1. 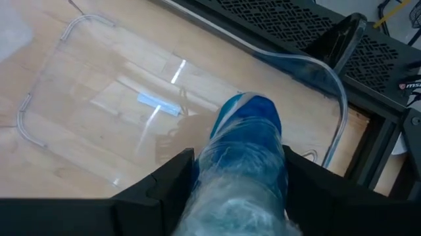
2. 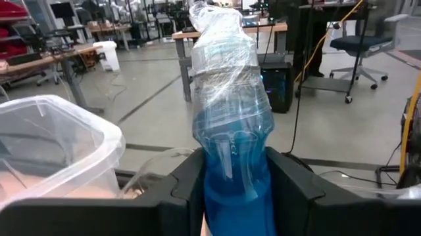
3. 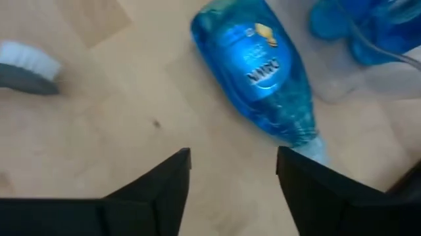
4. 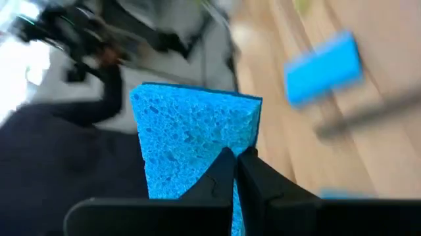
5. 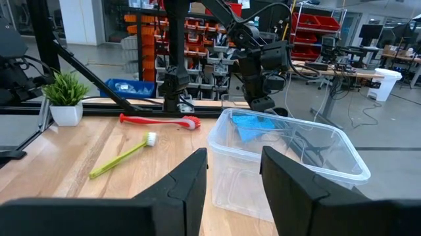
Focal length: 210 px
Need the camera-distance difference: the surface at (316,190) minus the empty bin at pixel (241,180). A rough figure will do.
-31 cm
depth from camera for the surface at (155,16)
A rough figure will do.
235 cm
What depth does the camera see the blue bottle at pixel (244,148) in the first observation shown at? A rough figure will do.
8 cm
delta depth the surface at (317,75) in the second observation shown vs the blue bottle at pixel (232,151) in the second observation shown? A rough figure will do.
277 cm
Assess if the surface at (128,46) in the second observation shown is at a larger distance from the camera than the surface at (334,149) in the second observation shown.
Yes
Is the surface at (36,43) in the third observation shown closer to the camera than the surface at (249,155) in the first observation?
No
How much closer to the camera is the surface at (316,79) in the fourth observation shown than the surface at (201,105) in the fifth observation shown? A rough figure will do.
56 cm
